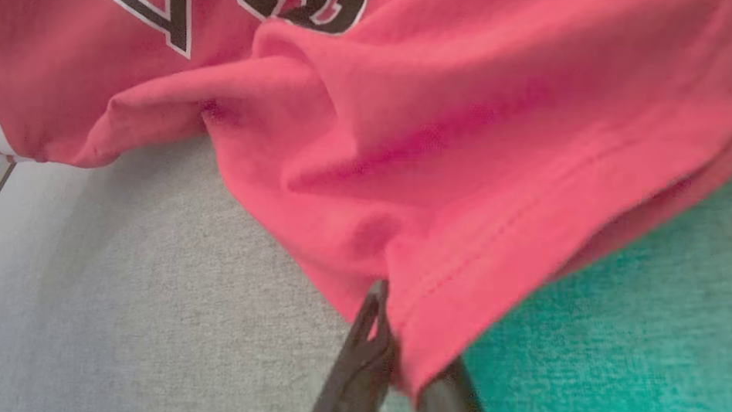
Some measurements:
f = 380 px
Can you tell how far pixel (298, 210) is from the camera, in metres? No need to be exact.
0.13 m

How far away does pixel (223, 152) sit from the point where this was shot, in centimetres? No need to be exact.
15 cm

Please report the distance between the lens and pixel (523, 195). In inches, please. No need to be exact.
3 in

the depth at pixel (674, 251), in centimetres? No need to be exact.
7 cm

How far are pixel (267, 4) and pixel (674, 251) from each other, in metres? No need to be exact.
0.17 m

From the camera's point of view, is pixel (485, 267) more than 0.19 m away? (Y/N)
N

